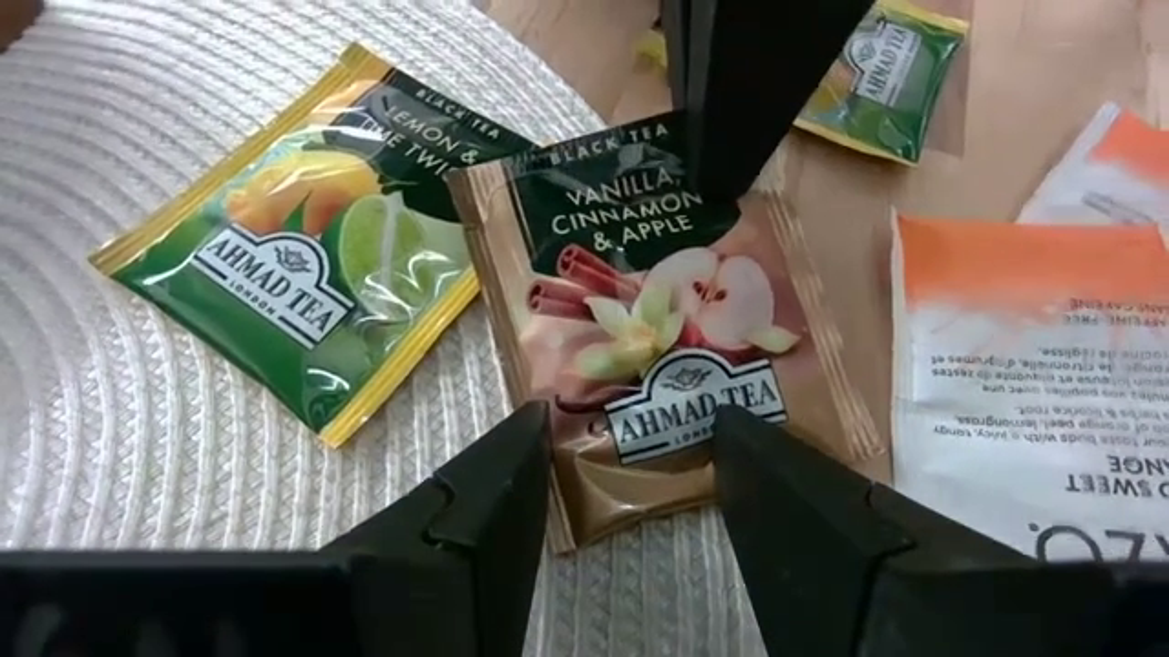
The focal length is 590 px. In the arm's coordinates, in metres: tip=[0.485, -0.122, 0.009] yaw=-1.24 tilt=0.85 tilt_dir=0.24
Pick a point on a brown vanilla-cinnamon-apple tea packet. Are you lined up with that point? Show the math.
Brown vanilla-cinnamon-apple tea packet: at (660, 347)
Where the gripper would land if lowered vertically: (643, 436)
Gap right in the picture ≈ 0.002 m
Gap up in the picture ≈ 0.013 m
Picture right, in the arm's axes = (cos(yaw), sin(yaw)) = (cos(-1.24), sin(-1.24)) = (0.325, -0.946)
Picture up, in the arm's axes = (-sin(yaw), cos(yaw)) = (0.946, 0.325)
Move = gap right × picture right + gap up × picture up = 0.002 × (0.325, -0.946) + 0.013 × (0.946, 0.325) = (0.013, 0.002) m
New position = tip + move = (0.485, -0.122) + (0.013, 0.002) = (0.498, -0.120) m
Length of the move = √(0.013² + 0.002²) = 0.013 m
Lined up (within 0.02 m)? 0.013 < 0.02, so yes
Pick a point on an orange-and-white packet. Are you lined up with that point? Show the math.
Orange-and-white packet: at (1023, 365)
Where the gripper would land if lowered vertically: (643, 436)
Gap right in the picture ≈ 0.074 m
Gap up in the picture ≈ 0.013 m
Picture right, in the arm's axes = (cos(yaw), sin(yaw)) = (cos(-1.24), sin(-1.24)) = (0.325, -0.946)
Picture up, in the arm's axes = (-sin(yaw), cos(yaw)) = (0.946, 0.325)
Move = gap right × picture right + gap up × picture up = 0.074 × (0.325, -0.946) + 0.013 × (0.946, 0.325) = (0.036, -0.066) m
New position = tip + move = (0.485, -0.122) + (0.036, -0.066) = (0.521, -0.188) m
Length of the move = √(0.036² + (-0.066)²) = 0.075 m
Lined up (within 0.02 m)? 0.075 ≥ 0.02, so no
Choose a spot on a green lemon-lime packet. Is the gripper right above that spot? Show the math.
Green lemon-lime packet: at (313, 238)
Where the gripper would land if lowered vertically: (643, 436)
Gap right in the picture ≈ -0.065 m
Gap up in the picture ≈ 0.037 m
Picture right, in the arm's axes = (cos(yaw), sin(yaw)) = (cos(-1.24), sin(-1.24)) = (0.325, -0.946)
Picture up, in the arm's axes = (-sin(yaw), cos(yaw)) = (0.946, 0.325)
Move = gap right × picture right + gap up × picture up = -0.065 × (0.325, -0.946) + 0.037 × (0.946, 0.325) = (0.014, 0.074) m
New position = tip + move = (0.485, -0.122) + (0.014, 0.074) = (0.499, -0.048) m
Length of the move = √(0.014² + 0.074²) = 0.075 m
Lined up (within 0.02 m)? 0.075 ≥ 0.02, so no
